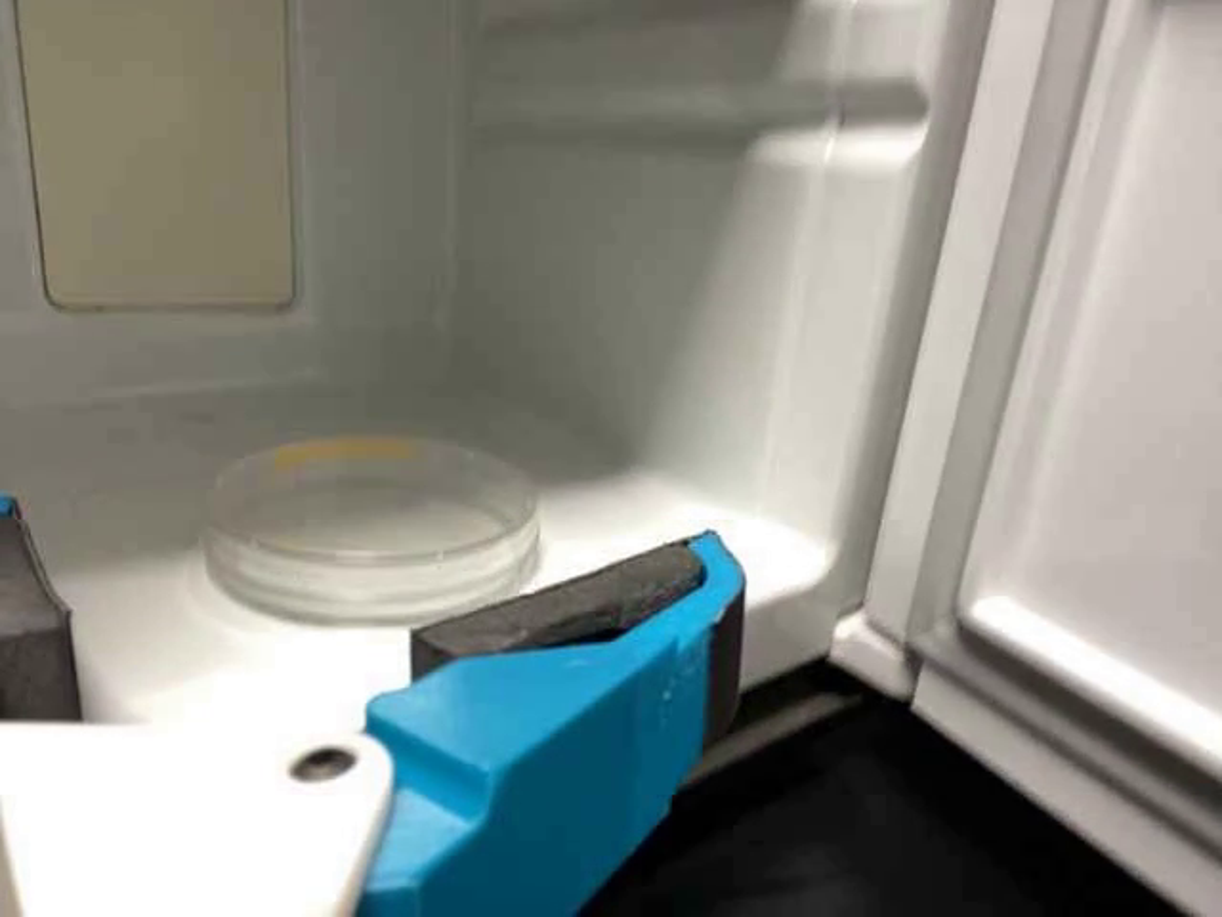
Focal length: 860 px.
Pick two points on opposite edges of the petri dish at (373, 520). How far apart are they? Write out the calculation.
Physical span ≈ 9.2 cm
Edge pixels: (205, 531), (539, 531)
Span in the image = 539 − 205 = 334 px
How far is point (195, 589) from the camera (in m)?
0.23
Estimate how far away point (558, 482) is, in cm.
33.9
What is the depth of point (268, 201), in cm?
39.3
